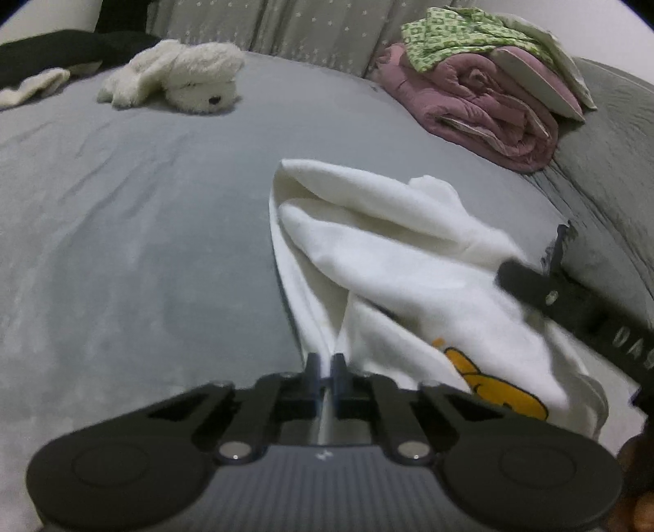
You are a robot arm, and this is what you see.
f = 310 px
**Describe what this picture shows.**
A black gripper is at a crumpled white cloth with a yellow cartoon print on a grey fabric surface, with a fluffy white plush toy and a pile of folded pink and green fabrics behind it.

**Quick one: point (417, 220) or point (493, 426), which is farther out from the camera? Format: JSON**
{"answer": "point (417, 220)"}

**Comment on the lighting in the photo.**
The lighting is soft and fairly dim, without harsh shadows.

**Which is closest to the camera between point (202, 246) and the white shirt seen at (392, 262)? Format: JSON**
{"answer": "white shirt seen at (392, 262)"}

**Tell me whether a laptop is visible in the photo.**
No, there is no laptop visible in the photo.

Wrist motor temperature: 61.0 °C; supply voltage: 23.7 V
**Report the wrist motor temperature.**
The wrist motor temperature is 61.0 °C.

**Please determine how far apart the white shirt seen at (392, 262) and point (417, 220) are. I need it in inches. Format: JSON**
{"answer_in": 1.4}

